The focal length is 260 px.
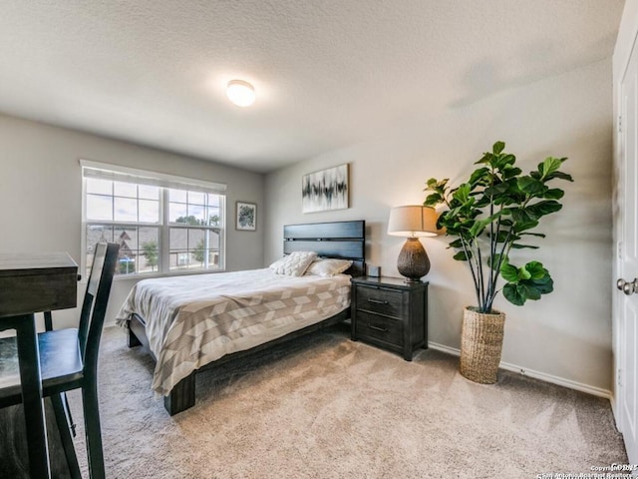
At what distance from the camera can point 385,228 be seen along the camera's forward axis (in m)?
3.23

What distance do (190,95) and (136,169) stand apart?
1.75m

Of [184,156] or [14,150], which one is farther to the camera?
[184,156]

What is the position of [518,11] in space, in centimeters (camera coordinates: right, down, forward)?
(116, -132, 153)

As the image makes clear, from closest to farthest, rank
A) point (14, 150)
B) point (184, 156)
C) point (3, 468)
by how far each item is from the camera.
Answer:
point (3, 468)
point (14, 150)
point (184, 156)

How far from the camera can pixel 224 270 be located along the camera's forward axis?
4.46m

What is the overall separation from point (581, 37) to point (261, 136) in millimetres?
2910

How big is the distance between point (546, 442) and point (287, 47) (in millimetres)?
2883

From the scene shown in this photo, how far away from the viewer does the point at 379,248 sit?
326 centimetres

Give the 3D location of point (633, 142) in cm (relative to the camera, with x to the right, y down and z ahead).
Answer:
(154, -47, 129)

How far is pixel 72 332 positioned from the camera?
1255 millimetres

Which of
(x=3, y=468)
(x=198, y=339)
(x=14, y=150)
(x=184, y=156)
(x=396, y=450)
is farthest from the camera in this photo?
(x=184, y=156)

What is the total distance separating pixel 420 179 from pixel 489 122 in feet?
2.55

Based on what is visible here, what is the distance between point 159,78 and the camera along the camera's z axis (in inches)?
84.5

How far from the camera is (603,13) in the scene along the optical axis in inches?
60.9

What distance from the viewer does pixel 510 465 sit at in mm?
1318

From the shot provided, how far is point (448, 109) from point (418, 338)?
2.31 m

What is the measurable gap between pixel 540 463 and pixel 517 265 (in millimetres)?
1449

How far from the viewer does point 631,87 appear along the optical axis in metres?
1.30

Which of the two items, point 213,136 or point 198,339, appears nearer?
point 198,339

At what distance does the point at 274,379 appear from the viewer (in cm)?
211

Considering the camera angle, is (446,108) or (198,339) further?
(446,108)

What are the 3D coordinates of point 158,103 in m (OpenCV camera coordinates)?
(-1.54, -1.30, 2.53)
